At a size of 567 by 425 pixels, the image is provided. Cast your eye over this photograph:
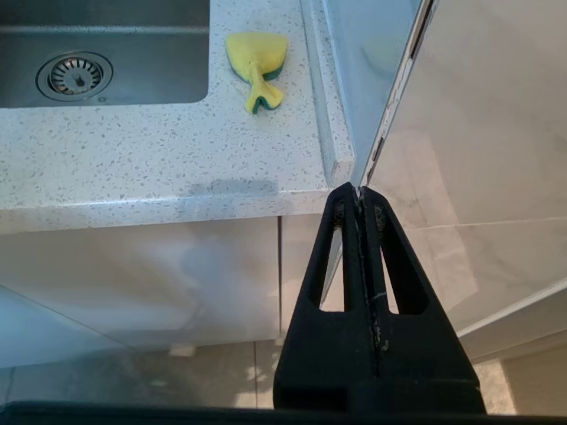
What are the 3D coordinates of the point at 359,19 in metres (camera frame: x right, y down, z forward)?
(0.048, -0.120, 0.233)

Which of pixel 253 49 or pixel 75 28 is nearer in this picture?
pixel 253 49

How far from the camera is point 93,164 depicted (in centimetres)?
32.0

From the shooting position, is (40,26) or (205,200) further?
(40,26)

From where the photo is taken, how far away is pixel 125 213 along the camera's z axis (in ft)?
1.026

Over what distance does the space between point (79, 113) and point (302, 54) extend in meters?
0.212

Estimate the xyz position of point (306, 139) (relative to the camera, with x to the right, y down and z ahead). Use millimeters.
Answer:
(21, -64, 334)

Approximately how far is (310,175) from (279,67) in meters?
0.120

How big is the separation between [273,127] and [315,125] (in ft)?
0.122

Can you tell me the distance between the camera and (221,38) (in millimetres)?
396

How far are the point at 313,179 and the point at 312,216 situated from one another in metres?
0.036

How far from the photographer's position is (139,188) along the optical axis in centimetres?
31.0

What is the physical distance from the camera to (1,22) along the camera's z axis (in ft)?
1.634

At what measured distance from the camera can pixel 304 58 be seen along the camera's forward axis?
38.1 cm

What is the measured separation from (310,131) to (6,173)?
24.4 centimetres

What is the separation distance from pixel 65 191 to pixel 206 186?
0.106 meters

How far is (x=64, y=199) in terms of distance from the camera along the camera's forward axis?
305 mm

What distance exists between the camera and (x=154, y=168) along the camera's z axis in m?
0.319

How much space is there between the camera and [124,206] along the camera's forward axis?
307mm

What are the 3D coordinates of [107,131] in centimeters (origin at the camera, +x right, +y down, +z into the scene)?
(-14.7, -6.9, 33.6)

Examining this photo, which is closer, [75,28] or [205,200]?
[205,200]
